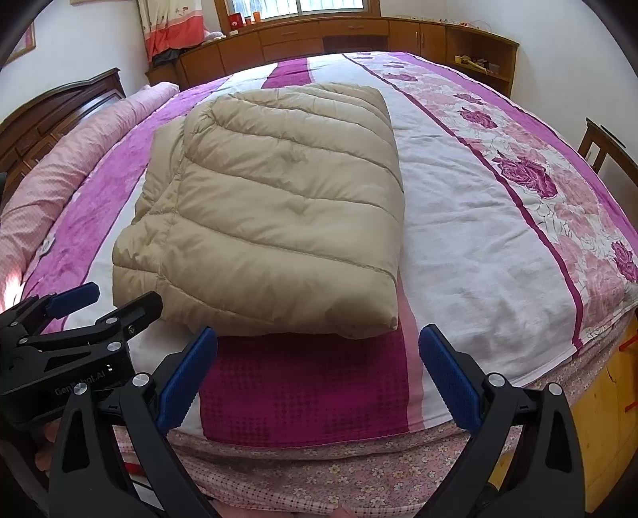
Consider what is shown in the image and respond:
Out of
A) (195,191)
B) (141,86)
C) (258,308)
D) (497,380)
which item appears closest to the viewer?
(497,380)

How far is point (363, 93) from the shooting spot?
253 mm

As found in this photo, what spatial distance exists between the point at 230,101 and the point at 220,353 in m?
0.259

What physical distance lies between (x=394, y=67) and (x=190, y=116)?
34.59 inches

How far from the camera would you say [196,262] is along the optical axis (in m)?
0.154

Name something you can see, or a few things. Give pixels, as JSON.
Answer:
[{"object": "window", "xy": [298, 6]}]

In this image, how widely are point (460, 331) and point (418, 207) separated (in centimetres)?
14.7

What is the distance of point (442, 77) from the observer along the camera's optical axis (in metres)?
0.600

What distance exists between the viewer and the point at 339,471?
0.142 meters

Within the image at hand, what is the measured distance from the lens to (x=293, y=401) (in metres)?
0.167

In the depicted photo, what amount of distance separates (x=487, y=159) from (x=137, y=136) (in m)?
1.139

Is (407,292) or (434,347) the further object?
(407,292)

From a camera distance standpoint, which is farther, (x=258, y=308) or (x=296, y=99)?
(x=296, y=99)

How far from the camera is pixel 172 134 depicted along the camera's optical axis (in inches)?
8.18

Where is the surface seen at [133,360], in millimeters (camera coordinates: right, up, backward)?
(-197, -107, -193)

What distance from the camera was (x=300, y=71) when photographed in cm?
79.0

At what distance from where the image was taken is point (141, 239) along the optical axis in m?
0.170

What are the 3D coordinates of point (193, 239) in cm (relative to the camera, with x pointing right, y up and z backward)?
(-8.9, 1.5, -16.1)
